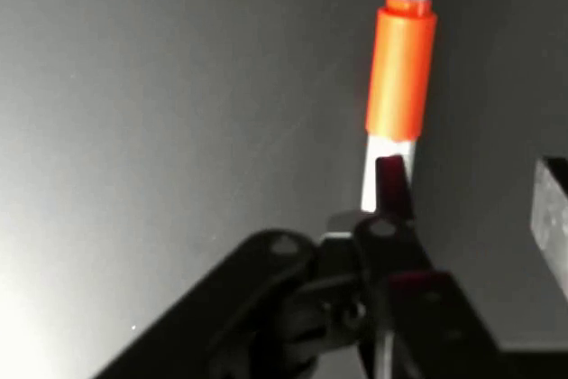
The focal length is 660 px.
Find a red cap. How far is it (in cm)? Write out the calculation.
Position in the image: (401, 69)
Endpoints: (373, 64), (428, 70)
Apparent span = √((428 − 373)² + (70 − 64)²) = 55 px
Physical span ≈ 1.9 cm
Depth = focal length × physical span / apparent span = 660 × 1.9 / 55 = 22.8 cm
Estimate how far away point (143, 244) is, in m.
0.257
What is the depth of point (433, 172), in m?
0.266
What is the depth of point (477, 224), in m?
0.280
